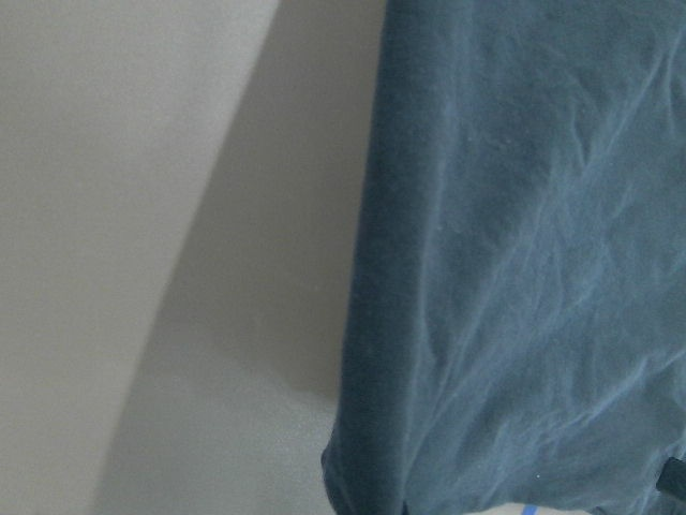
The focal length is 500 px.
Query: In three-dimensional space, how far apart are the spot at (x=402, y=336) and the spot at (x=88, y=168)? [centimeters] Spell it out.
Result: Twelve centimetres
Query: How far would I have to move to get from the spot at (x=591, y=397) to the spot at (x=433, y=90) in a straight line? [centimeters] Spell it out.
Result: Nineteen centimetres
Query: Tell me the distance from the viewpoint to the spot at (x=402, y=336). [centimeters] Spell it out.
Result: Eighteen centimetres
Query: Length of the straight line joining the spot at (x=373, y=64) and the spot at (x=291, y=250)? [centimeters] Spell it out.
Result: Eight centimetres
